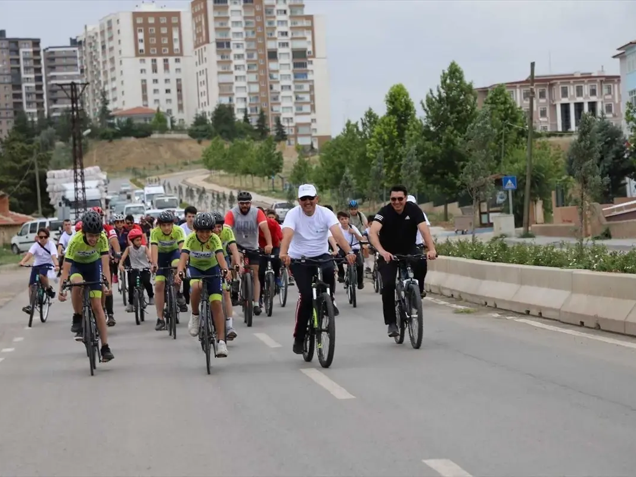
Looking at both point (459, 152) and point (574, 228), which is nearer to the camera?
point (574, 228)

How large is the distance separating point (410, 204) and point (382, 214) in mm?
390

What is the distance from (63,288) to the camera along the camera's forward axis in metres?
12.2

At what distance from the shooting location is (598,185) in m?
37.3

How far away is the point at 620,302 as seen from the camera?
13.5 meters

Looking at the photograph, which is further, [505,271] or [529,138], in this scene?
[529,138]

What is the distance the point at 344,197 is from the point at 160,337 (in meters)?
48.7

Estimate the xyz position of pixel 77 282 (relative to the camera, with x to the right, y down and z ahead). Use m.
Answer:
(-2.66, 0.49, 12.04)

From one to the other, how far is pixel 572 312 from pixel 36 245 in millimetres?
10626

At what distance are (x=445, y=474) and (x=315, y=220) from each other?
18.8 ft

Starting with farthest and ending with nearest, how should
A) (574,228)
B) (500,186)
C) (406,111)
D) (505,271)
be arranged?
(406,111), (500,186), (574,228), (505,271)

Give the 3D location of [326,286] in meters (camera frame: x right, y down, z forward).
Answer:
(0.09, 0.50, 11.28)

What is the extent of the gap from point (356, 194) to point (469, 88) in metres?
11.3

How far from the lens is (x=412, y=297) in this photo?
12.3m

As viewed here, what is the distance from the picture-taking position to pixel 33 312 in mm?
20603

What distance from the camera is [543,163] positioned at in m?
61.7

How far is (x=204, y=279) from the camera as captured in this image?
1177 centimetres

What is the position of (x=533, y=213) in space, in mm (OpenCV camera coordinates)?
(11722, -1380, 59455)

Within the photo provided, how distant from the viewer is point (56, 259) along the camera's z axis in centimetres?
1906

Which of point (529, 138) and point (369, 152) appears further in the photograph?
point (369, 152)

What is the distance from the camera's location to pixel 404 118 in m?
75.7

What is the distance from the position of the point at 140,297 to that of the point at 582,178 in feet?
73.1

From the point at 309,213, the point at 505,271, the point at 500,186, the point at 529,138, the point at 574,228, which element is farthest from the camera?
the point at 500,186
